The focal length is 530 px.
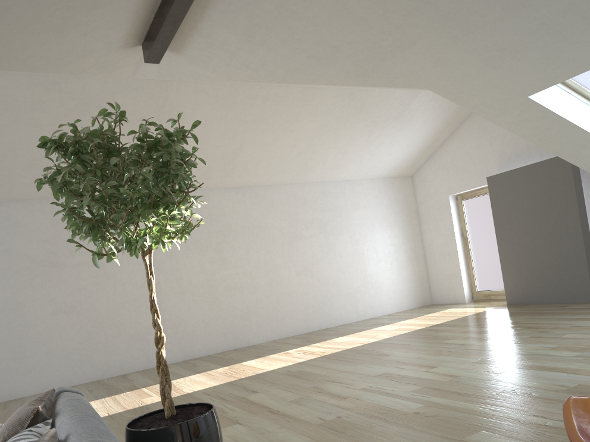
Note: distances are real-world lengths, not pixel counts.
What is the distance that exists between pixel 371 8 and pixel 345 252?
20.4ft

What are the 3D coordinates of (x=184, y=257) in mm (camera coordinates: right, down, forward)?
(-1808, 604, 8804)

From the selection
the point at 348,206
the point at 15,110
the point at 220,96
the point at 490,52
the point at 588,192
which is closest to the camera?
the point at 490,52

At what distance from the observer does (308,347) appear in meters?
7.70

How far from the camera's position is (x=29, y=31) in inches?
166

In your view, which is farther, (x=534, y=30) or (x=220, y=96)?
(x=220, y=96)

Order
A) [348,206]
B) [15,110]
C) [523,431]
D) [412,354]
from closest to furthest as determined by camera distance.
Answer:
[523,431] → [412,354] → [15,110] → [348,206]

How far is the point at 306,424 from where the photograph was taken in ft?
12.6

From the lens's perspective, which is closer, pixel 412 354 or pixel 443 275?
pixel 412 354

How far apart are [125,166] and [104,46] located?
300 centimetres

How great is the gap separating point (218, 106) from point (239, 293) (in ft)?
10.8

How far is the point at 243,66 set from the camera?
18.8 ft

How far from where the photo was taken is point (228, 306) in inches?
354

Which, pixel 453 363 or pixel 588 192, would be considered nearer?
pixel 453 363

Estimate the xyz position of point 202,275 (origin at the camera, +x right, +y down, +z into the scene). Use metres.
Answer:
(-1.54, 0.92, 8.87)

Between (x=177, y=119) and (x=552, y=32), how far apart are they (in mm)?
3298

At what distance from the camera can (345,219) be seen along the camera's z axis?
10328 mm

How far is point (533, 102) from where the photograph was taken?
5.26 m

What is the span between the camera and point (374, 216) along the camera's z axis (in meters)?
10.6

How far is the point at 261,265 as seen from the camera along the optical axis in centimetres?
938

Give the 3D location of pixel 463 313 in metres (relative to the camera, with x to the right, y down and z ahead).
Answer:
(2.83, 1.55, 8.63)

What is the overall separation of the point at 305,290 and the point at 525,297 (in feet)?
12.6

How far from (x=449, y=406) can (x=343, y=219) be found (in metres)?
6.77
